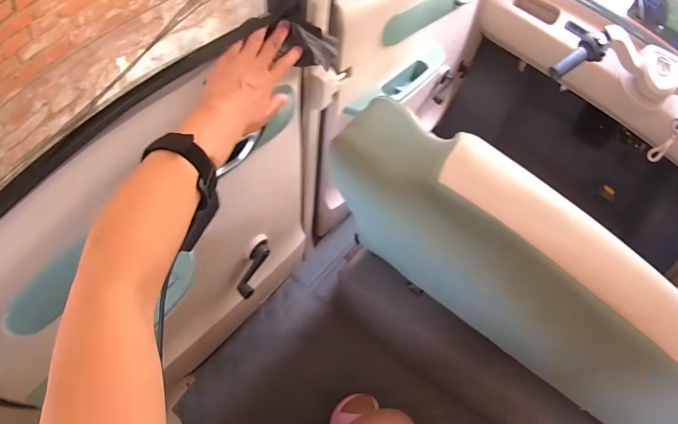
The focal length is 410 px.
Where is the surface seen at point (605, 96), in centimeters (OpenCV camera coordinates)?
(71.1, -30.6, 90.3)

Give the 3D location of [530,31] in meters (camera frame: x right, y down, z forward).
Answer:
(0.516, -0.486, 0.953)

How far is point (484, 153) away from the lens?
34.2 cm

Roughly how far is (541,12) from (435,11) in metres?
0.384

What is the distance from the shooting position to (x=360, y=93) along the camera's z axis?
28.49 inches

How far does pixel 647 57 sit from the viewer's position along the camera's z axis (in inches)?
28.74

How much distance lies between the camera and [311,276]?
1.099 meters

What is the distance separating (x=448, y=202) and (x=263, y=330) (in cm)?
76.9

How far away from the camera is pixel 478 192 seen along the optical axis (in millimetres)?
330

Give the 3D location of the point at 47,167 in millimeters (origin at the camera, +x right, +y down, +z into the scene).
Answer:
(-290, -43, 333)

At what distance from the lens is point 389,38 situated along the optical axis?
0.686 meters

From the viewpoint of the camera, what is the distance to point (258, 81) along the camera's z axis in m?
0.429

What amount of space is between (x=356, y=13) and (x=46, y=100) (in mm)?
1128

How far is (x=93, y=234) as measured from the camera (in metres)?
0.253

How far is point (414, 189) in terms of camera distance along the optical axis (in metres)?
0.381
